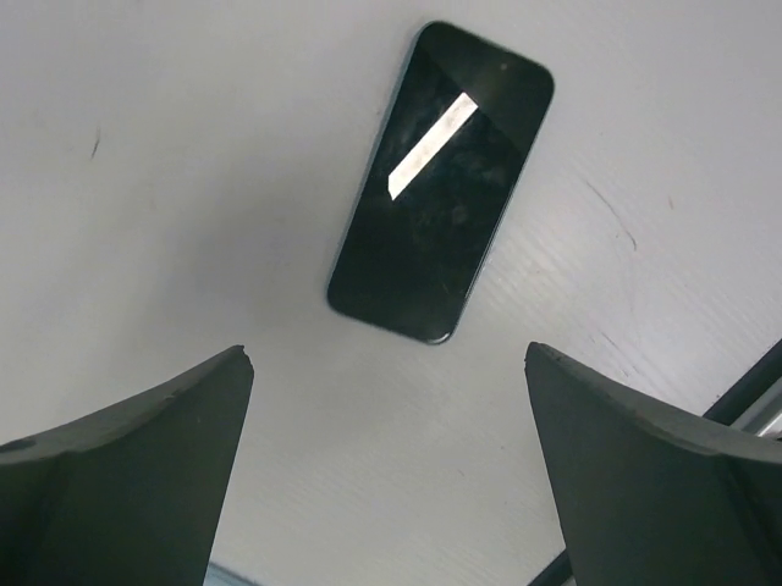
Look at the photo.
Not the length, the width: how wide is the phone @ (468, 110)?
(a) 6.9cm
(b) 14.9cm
a
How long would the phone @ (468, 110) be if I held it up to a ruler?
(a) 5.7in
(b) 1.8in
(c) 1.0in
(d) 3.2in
a
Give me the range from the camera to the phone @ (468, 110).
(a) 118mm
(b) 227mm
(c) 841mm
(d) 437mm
b
